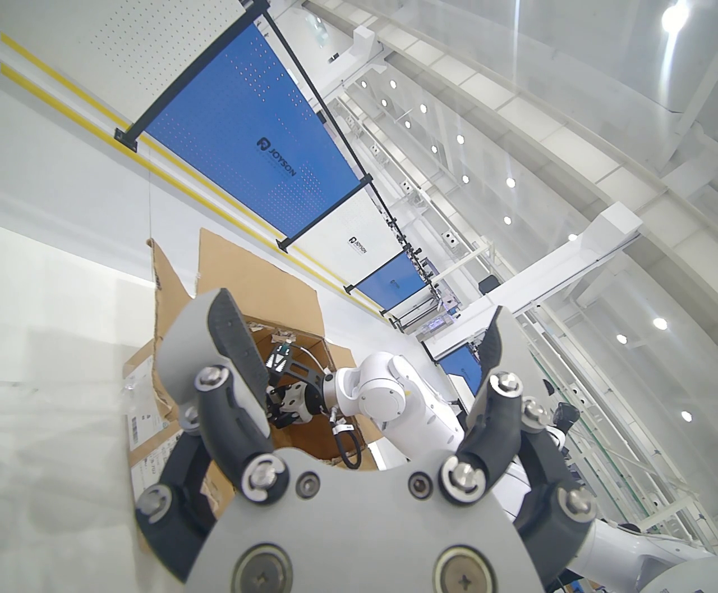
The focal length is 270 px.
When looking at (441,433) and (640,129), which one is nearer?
(441,433)

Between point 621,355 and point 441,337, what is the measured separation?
5342 mm

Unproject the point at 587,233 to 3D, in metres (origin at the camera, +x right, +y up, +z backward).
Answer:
(5.046, 1.451, -5.894)

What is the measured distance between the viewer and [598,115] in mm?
5927

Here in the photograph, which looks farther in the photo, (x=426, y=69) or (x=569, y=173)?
(x=426, y=69)

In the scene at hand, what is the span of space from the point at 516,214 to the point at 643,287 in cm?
399.5

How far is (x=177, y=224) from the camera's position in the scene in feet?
5.267

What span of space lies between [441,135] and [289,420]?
11.282m

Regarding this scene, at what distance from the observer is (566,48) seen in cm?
571.7

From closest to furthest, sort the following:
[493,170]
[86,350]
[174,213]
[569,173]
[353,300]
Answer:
1. [86,350]
2. [174,213]
3. [353,300]
4. [569,173]
5. [493,170]

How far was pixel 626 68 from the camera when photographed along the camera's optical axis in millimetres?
4940

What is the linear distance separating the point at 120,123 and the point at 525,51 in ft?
30.676

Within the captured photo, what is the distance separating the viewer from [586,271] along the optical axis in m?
6.116

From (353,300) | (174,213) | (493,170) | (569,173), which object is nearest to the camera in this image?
(174,213)

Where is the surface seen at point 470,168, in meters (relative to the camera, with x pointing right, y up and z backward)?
(3.642, 4.480, -9.254)

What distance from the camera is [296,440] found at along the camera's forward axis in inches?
21.66

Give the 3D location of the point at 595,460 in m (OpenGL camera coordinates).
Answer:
(6.587, -4.702, -7.182)

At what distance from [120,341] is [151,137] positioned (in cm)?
202.7

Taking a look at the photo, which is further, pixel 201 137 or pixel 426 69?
pixel 426 69

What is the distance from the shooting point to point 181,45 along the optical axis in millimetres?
1363

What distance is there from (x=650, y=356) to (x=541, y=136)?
21.123 ft

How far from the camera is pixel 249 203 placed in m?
2.310

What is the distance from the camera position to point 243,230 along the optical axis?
230.2 cm
